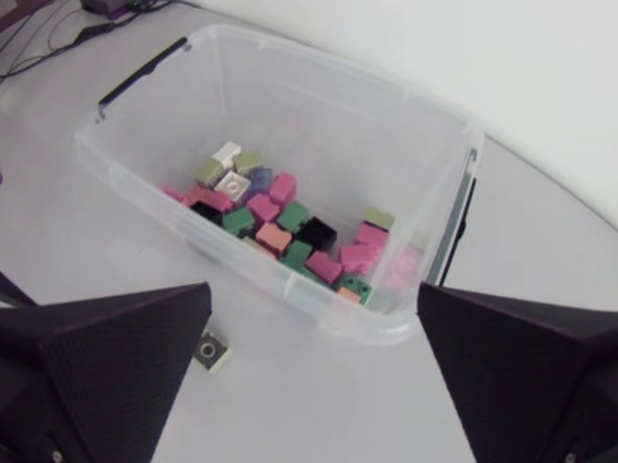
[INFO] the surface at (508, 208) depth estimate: 40.9cm.
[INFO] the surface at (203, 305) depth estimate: 10.1cm.
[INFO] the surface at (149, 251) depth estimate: 36.5cm.
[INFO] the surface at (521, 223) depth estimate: 39.8cm.
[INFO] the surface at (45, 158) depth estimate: 42.8cm.
